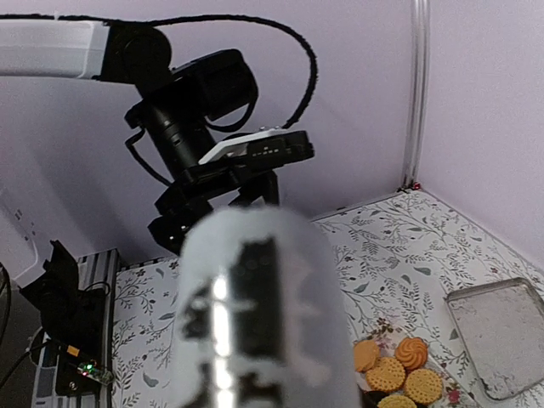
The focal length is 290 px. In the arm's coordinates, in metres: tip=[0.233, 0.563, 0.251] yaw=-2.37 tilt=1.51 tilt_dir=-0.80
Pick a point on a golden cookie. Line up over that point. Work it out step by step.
Golden cookie: pixel (423, 382)
Spot straight below the gripper: below the image
Offset right in the image ~ 0.153 m
Offset up in the image ~ 0.066 m
Image right, in the arm's axes = (cos(yaw), sin(yaw)) = (cos(-2.37), sin(-2.37)) = (-0.717, -0.697)
Image up, in the arm's axes = (-sin(yaw), cos(yaw)) = (0.697, -0.717)
Move = offset right * image right + offset up * image up = 0.153 * (-0.717, -0.697) + 0.066 * (0.697, -0.717) = (-0.064, -0.154) m
New position = tip + move = (0.233, 0.563) + (-0.064, -0.154) = (0.169, 0.409) m
Length of the move = sqrt((-0.064)**2 + (-0.154)**2) = 0.167 m
Lined up already (within 0.02 m)? 0.167 >= 0.02, so no
